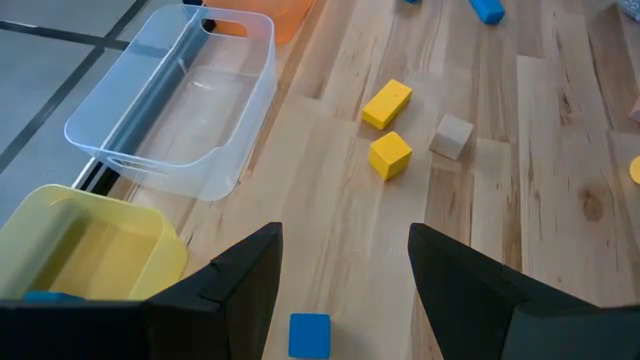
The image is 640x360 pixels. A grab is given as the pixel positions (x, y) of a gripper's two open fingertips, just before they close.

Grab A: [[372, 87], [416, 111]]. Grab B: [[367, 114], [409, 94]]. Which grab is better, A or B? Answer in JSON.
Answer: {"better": "A", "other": "finger_hits_object"}

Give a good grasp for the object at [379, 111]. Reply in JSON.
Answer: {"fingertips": [[368, 97], [405, 117]]}

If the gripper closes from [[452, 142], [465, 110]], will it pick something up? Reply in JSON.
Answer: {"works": false, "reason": "finger_hits_object"}

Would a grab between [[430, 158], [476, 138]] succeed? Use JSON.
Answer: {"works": true}

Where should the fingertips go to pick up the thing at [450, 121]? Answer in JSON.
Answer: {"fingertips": [[426, 131], [471, 153]]}

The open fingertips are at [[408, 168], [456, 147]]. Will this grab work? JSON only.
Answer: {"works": false, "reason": "finger_hits_object"}

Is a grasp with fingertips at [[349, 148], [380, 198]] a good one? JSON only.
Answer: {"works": false, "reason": "slips"}

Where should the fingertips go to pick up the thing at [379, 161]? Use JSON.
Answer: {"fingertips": [[364, 140], [409, 185]]}

